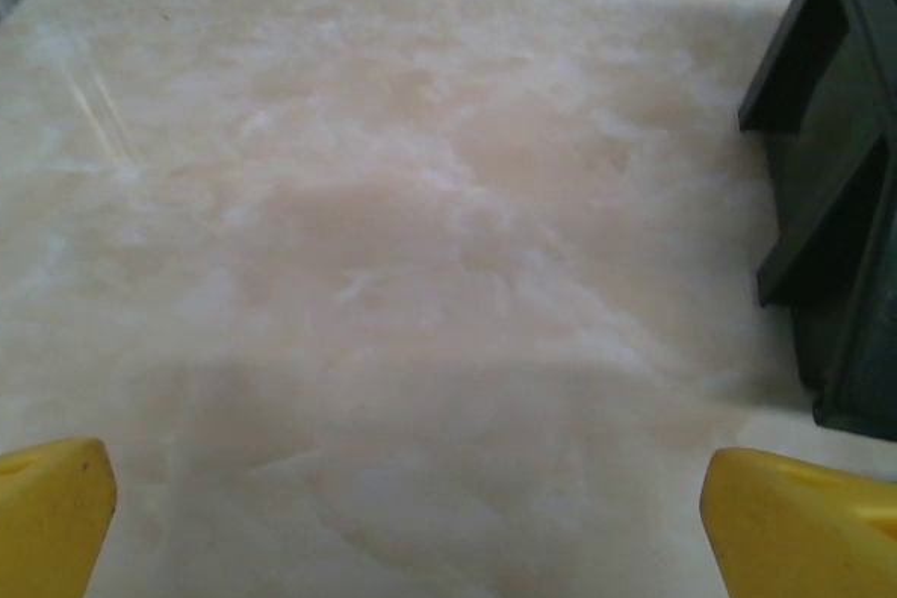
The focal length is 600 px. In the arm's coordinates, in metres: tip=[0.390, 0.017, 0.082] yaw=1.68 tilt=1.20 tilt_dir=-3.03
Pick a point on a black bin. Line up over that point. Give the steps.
Black bin: at (822, 99)
Where the gripper would land: (411, 587)
Gap right in the image ≈ 0.138 m
Gap up in the image ≈ 0.134 m
Image right, in the arm's axes = (cos(yaw), sin(yaw)) = (cos(1.68), sin(1.68)) = (-0.109, 0.994)
Image up, in the arm's axes = (-sin(yaw), cos(yaw)) = (-0.994, -0.109)
Move = gap right · image right + gap up · image up = 0.138 · (-0.109, 0.994) + 0.134 · (-0.994, -0.109) = (-0.148, 0.123) m
Goal = tip + move = (0.390, 0.017) + (-0.148, 0.123) = (0.242, 0.140) m
Distance to move = √((-0.148)² + 0.123²) = 0.192 m
Lined up to begin with (within 0.02 m)? 0.192 ≥ 0.02, so no
